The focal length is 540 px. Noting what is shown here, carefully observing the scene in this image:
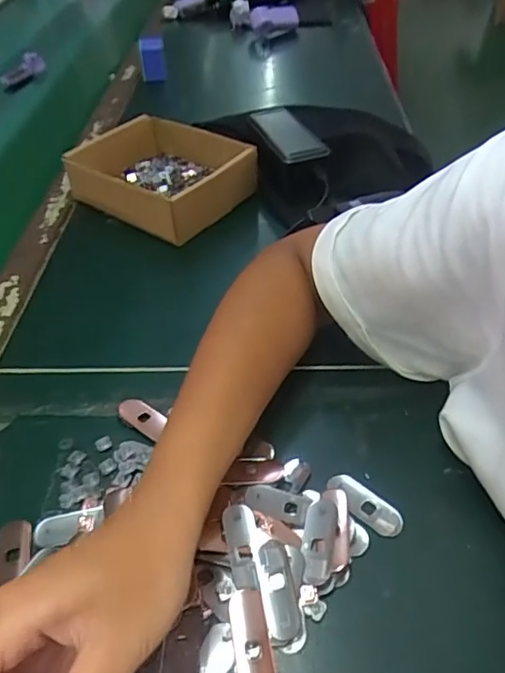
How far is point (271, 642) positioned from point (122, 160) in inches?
21.54

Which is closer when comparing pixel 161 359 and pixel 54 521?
pixel 54 521

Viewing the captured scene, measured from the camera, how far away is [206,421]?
0.30m

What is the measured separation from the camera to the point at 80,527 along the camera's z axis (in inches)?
12.46

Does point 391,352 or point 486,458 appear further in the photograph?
point 391,352

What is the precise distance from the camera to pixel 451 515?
31.7 cm

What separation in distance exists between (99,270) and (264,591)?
1.066 ft

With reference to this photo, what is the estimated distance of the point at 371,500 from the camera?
326mm

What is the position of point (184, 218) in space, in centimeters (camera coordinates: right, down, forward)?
(-6.6, -11.5, 52.1)

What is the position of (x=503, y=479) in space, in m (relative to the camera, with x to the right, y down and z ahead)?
(0.139, 0.079, 0.296)

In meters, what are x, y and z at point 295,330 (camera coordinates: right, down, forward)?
(0.029, -0.004, 0.357)

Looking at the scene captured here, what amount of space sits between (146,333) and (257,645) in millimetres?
258

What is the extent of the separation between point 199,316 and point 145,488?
230mm

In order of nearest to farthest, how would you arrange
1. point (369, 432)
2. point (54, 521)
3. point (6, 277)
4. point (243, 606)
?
point (243, 606)
point (54, 521)
point (369, 432)
point (6, 277)

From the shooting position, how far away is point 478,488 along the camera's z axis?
326mm

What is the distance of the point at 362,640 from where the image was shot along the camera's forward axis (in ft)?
0.89

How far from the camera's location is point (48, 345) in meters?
0.43

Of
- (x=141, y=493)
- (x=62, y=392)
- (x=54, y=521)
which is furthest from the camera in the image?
(x=62, y=392)

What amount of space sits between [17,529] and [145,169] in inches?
16.93

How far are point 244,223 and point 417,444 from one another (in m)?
0.31

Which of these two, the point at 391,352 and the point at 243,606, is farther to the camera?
the point at 391,352

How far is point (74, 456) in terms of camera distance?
1.179 ft

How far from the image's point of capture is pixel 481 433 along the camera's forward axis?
12.30 inches
